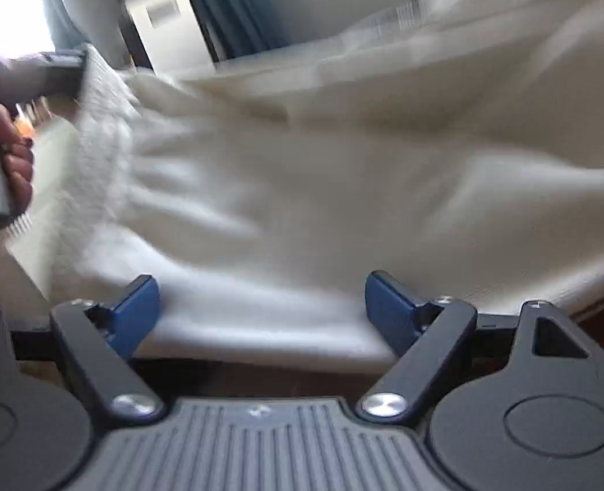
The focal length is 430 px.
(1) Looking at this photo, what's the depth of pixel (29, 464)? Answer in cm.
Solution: 4.2
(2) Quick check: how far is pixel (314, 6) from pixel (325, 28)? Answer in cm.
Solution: 10.0
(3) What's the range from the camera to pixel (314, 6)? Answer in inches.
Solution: 57.8
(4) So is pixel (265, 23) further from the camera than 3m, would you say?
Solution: no
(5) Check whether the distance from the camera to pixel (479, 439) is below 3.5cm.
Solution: no
